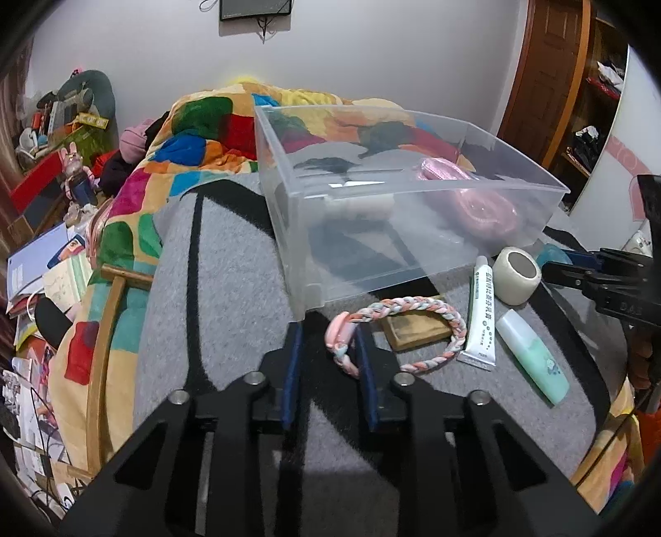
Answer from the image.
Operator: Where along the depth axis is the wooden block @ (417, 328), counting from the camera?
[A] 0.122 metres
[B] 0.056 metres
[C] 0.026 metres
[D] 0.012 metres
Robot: A
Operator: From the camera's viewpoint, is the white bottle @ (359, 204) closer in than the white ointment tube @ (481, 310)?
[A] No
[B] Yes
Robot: B
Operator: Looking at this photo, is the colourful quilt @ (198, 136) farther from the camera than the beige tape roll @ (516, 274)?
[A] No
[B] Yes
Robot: B
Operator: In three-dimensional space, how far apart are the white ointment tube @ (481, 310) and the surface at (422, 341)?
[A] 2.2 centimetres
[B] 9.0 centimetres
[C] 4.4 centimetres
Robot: C
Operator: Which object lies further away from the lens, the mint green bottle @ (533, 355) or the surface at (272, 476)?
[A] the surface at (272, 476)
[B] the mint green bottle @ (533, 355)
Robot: B
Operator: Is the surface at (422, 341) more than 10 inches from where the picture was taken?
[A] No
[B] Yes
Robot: A
